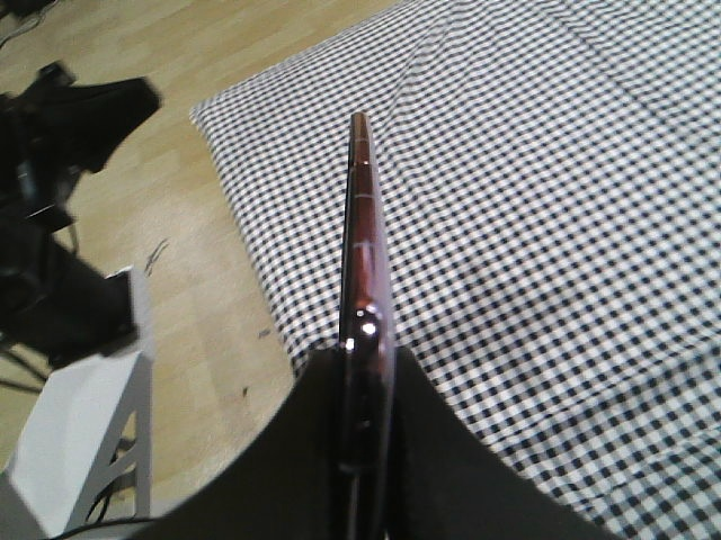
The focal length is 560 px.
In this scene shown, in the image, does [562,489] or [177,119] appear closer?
[562,489]

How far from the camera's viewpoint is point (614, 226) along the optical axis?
78.6 cm

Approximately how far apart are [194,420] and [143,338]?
0.851m

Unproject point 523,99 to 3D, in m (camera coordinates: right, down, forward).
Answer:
(0.273, -0.266, 0.960)

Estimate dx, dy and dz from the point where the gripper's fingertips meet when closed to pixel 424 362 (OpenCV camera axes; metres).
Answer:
(0.082, 0.118, 0.635)

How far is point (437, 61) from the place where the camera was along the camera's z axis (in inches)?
42.17

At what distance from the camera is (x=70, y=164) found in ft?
1.308

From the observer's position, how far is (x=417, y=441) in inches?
3.22

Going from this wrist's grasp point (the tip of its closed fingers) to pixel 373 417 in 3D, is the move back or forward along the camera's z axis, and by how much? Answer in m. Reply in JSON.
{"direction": "back", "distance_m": 0.020}

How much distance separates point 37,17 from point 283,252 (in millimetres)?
2639

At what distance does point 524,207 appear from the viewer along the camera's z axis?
2.772 feet

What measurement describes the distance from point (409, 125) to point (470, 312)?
39.0 centimetres

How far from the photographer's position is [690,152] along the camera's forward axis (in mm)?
822

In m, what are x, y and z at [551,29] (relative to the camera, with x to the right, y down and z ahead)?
(0.346, -0.415, 1.037)

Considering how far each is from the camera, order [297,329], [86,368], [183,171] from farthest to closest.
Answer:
[183,171]
[297,329]
[86,368]

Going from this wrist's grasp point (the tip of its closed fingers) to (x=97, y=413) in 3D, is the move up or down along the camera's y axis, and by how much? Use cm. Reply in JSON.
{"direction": "down", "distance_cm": 11.9}

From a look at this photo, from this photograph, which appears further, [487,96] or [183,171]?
[183,171]

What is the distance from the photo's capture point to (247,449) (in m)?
0.080

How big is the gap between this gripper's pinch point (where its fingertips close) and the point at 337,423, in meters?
0.028

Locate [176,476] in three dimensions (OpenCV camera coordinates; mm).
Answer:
(-426, 507, 1276)

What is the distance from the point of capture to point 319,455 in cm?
7.9

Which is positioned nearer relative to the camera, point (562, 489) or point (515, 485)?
point (515, 485)

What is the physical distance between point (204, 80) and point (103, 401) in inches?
70.78

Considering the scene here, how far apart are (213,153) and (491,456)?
1118 millimetres

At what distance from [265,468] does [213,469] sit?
1315 mm

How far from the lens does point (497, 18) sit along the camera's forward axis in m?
1.095

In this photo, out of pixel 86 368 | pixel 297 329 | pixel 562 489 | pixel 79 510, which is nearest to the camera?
pixel 79 510
